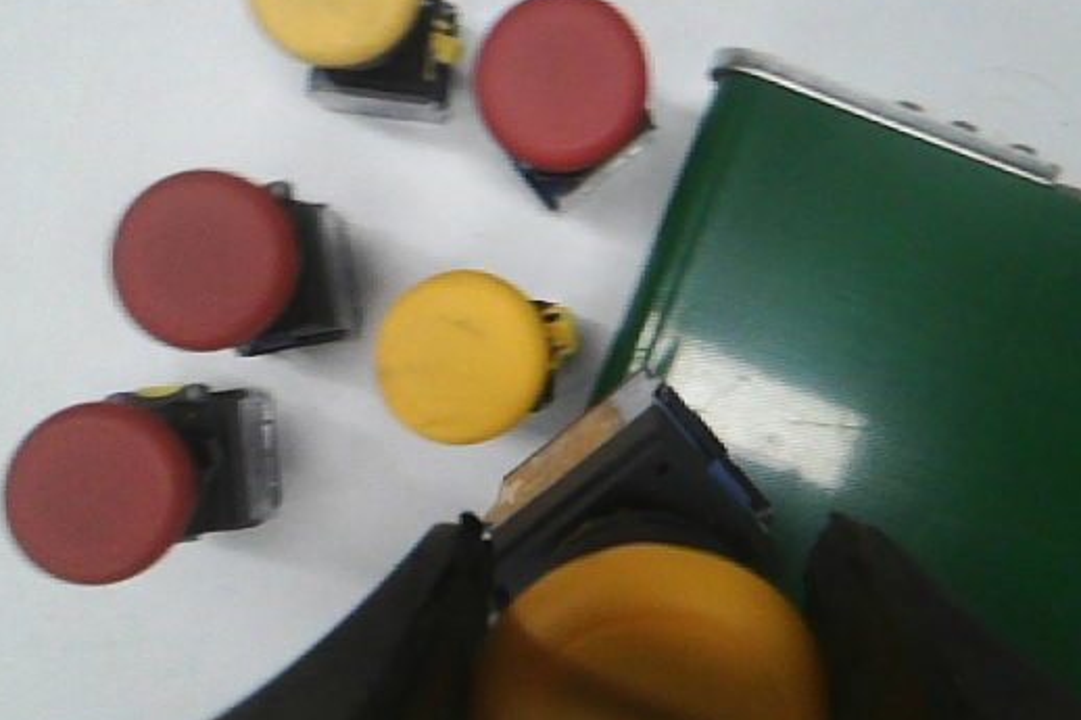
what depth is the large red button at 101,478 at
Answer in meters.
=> It's 0.215 m away.
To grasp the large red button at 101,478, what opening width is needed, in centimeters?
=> Approximately 3.8 cm.
